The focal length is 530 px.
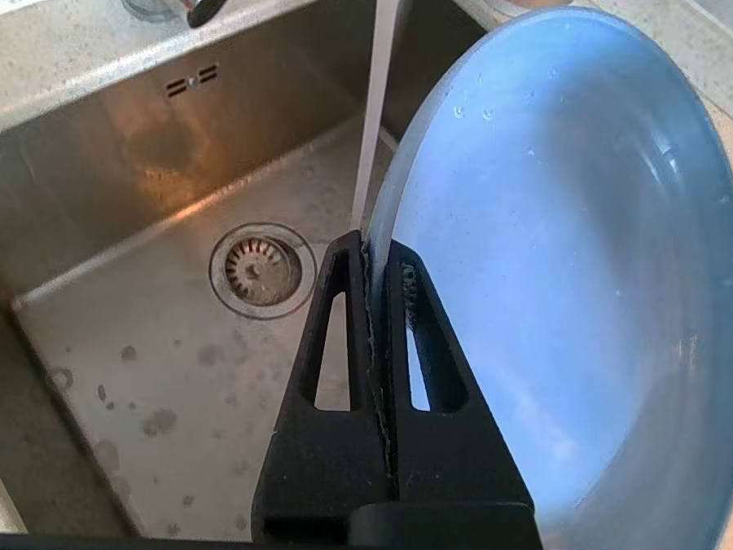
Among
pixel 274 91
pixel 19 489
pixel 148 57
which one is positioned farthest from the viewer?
pixel 274 91

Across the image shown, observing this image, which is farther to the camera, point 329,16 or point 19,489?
point 329,16

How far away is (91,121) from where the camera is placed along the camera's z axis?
1.375ft

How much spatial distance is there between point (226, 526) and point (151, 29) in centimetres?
44.0

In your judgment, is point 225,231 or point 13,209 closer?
point 13,209

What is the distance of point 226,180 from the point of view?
2.014ft

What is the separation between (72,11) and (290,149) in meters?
0.28

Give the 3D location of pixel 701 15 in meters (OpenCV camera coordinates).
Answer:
(0.315, -0.246, 0.533)

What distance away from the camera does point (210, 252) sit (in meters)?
0.59

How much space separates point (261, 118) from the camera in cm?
56.7

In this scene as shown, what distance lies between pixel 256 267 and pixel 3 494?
0.36m

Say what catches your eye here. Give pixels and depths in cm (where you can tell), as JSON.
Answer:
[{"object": "drain strainer", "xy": [261, 270], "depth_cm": 59.5}, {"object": "light-blue plate", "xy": [575, 244]}, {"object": "steel sink", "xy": [117, 219], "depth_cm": 53.6}]

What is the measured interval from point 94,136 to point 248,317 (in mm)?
238

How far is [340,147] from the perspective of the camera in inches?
26.73

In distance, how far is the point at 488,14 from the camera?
513 mm

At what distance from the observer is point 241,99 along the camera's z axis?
0.52 m

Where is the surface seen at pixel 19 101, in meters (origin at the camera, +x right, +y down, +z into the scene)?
(-0.261, -0.131, 0.371)

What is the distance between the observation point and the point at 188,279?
0.57m
